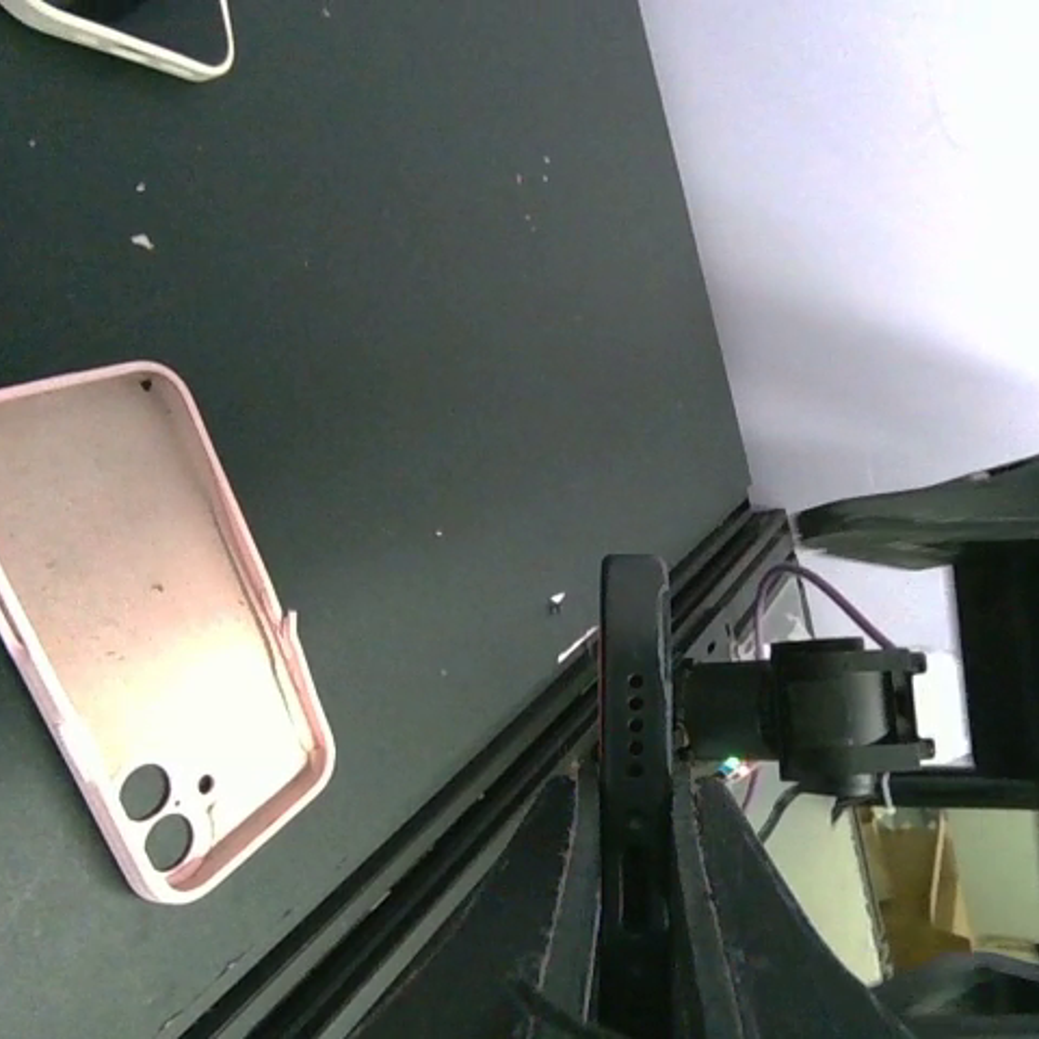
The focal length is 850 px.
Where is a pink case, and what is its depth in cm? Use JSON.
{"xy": [87, 507], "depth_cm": 23.9}
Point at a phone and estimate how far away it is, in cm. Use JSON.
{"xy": [182, 37], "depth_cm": 27.8}
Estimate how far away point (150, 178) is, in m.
0.27
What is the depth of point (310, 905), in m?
0.29
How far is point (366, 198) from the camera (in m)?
0.36
